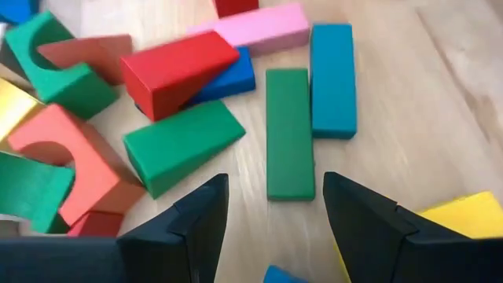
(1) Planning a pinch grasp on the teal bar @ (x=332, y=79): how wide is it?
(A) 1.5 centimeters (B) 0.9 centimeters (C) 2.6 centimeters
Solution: C
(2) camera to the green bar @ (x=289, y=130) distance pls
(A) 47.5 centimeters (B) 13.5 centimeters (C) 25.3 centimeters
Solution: B
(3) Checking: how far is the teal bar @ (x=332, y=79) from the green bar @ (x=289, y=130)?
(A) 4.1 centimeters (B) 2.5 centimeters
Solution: A
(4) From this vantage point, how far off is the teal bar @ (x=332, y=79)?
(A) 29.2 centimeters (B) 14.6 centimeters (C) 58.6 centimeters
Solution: B
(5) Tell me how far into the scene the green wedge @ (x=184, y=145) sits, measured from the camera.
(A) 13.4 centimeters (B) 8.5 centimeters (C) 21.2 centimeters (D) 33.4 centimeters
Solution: A
